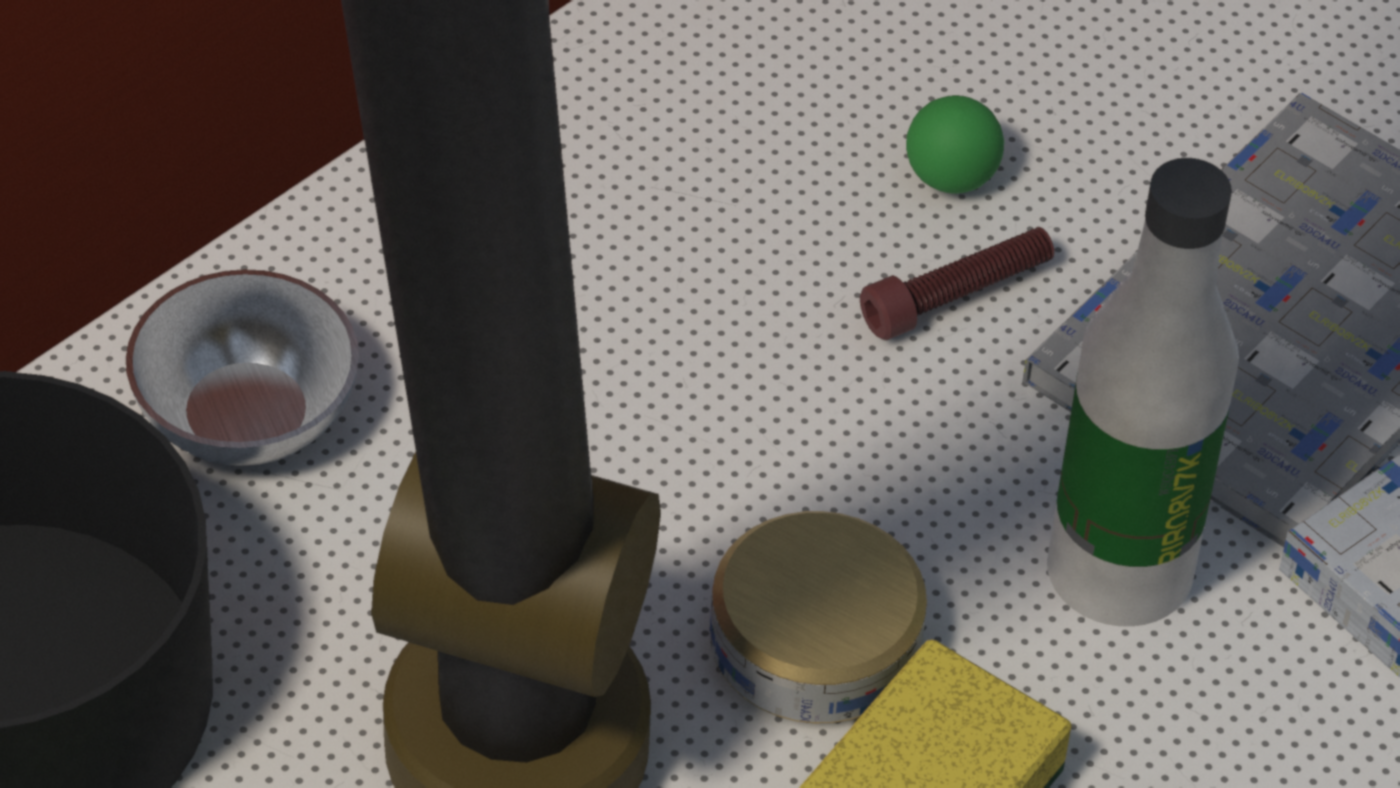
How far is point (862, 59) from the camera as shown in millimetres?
1910

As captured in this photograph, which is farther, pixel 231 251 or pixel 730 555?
pixel 231 251

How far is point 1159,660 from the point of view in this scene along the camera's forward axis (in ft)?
5.59

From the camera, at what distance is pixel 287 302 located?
1.77m

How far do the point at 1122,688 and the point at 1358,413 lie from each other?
0.554 ft

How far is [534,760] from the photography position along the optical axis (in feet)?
5.32

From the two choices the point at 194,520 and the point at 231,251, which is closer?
the point at 194,520

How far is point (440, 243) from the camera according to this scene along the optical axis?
132.1cm

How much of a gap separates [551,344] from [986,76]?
1.826ft

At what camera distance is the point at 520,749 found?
1.61 metres

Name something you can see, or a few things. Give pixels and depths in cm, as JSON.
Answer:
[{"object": "can", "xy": [815, 615], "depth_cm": 166.9}, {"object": "book", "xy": [1293, 318], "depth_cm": 180.1}]

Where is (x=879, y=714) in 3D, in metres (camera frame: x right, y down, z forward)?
(0.069, 0.124, 1.644)

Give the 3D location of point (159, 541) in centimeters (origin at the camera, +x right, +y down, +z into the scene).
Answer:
(-21.5, 5.9, 168.9)

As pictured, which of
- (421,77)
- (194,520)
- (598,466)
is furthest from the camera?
(598,466)

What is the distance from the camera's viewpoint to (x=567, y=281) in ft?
4.53

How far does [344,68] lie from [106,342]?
50.3 centimetres

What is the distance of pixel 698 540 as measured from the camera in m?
1.73

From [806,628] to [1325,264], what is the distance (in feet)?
1.02
